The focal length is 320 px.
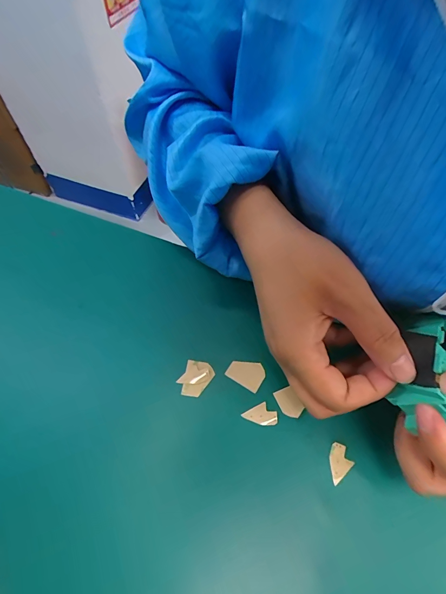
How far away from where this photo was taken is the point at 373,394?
183 millimetres

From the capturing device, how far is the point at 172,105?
266mm

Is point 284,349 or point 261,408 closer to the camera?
point 284,349

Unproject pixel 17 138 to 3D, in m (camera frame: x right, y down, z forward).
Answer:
(-0.738, -0.569, 1.152)

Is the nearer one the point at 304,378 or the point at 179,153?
the point at 304,378

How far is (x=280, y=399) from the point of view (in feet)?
0.842

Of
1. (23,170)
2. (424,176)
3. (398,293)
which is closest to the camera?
(424,176)

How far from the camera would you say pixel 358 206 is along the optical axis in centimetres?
17.3

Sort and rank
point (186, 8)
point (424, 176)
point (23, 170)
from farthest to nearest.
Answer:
point (23, 170)
point (186, 8)
point (424, 176)

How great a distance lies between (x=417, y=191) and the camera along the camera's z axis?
0.161m

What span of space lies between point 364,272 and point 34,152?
135.5 centimetres

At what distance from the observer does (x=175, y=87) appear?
26.8 cm

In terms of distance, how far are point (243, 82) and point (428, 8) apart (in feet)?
0.321

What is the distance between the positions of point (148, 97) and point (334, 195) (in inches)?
7.56

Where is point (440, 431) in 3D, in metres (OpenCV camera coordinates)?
(0.111, 0.069, 0.164)

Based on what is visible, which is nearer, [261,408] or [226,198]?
[226,198]

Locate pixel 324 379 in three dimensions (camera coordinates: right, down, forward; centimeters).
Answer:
(5.7, 4.6, 18.0)

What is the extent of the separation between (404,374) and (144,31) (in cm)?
34.4

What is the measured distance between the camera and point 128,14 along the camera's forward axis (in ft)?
2.967

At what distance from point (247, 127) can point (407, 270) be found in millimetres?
138

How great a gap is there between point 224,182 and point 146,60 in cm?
16.3

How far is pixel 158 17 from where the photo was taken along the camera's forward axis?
0.779 feet

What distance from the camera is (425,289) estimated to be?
0.173 meters
